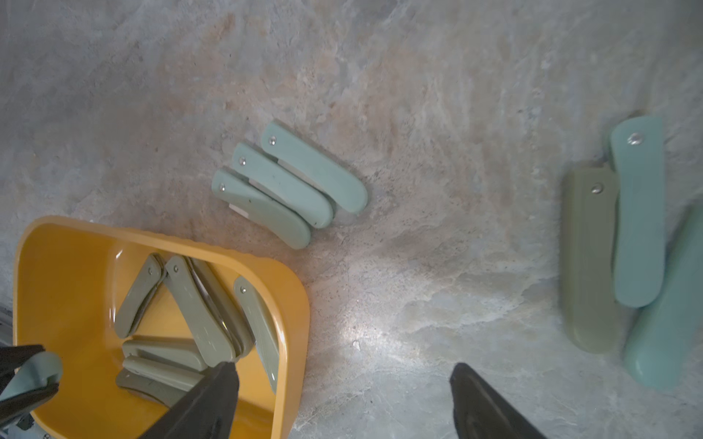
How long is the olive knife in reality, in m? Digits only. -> 0.100
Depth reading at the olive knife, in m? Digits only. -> 0.140
